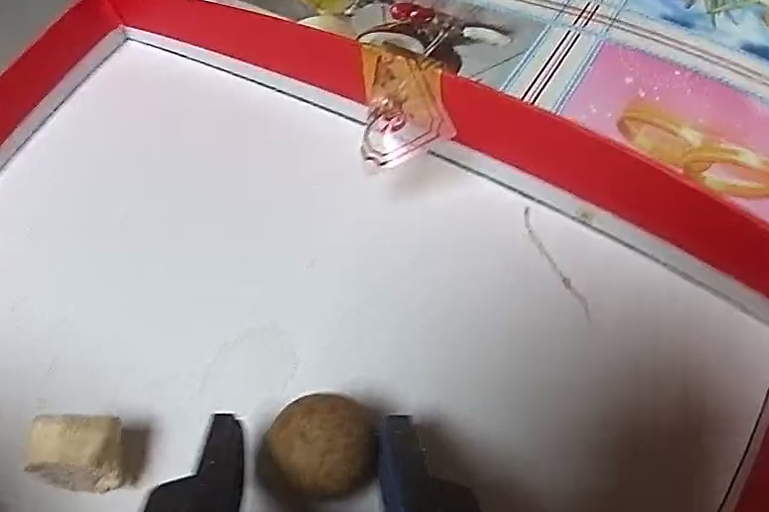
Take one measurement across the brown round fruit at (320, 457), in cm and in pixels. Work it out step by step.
True span ~ 2.1 cm
Opposite edges: (320, 393), (320, 497)
Span in pixels = 497 - 393 = 104 px
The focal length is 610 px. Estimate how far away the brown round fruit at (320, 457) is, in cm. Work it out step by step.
Depth = focal length * true span / span in pixels = 610 * 2.1 / 104 = 12.3 cm
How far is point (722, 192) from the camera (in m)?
0.136
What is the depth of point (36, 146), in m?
0.205
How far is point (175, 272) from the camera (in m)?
0.161
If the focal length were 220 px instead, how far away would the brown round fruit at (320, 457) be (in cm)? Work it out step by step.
Depth = focal length * true span / span in pixels = 220 * 2.1 / 104 = 4.4 cm
